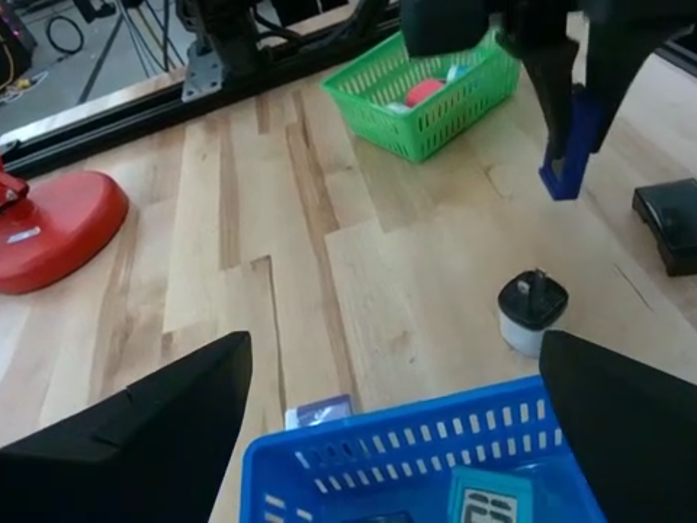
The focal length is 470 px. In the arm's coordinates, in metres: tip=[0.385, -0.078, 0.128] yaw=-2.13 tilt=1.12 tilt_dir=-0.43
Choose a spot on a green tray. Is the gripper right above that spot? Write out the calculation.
Green tray: pixel (373, 82)
Going straight down, the gripper lands at: (458, 506)
Gap right in the image ≈ -0.024 m
Gap up in the image ≈ 0.355 m
Image right, in the arm's axes = (cos(yaw), sin(yaw)) = (cos(-2.13), sin(-2.13)) = (-0.531, -0.848)
Image up, in the arm's axes = (-sin(yaw), cos(yaw)) = (0.848, -0.531)
Move = gap right × image right + gap up × image up = -0.024 × (-0.531, -0.848) + 0.355 × (0.848, -0.531) = (0.314, -0.168) m
New position = tip + move = (0.385, -0.078) + (0.314, -0.168) = (0.699, -0.246) m
Length of the move = √(0.314² + (-0.168)²) = 0.356 m
Lined up (within 0.02 m)? 0.356 ≥ 0.02, so no
